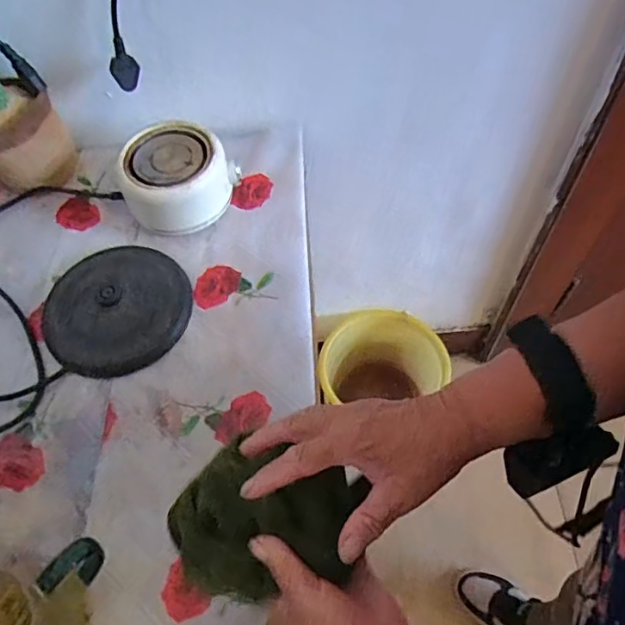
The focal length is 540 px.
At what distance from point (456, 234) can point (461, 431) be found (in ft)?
2.175

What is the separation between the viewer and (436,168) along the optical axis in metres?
0.842

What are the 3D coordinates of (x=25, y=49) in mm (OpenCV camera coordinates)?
(-298, -273, 564)

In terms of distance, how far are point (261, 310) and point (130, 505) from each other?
0.719 ft

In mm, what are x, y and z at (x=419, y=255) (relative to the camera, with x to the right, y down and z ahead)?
(187, -100, 946)

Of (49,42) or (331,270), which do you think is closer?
(49,42)

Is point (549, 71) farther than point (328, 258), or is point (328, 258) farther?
point (328, 258)

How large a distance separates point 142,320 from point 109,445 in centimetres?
12.2

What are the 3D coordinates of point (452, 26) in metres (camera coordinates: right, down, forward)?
(0.168, -0.344, 0.653)

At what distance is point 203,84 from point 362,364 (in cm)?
68.9

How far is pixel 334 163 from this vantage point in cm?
80.6

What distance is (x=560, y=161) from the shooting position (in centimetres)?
83.5

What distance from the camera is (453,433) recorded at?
0.321 meters

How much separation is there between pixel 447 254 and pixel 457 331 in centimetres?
27.3

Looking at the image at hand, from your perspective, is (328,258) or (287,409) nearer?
(287,409)

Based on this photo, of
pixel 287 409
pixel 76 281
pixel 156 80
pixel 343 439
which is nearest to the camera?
pixel 343 439

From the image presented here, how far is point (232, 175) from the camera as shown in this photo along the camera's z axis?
60.6 cm

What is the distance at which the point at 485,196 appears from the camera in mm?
886

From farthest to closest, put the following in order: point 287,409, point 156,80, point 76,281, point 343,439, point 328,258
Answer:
point 328,258 > point 156,80 > point 76,281 > point 287,409 > point 343,439

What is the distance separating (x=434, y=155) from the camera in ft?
2.699

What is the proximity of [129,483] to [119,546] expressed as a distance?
0.170 feet

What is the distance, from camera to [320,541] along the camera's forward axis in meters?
0.353

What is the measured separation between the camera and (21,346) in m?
0.547
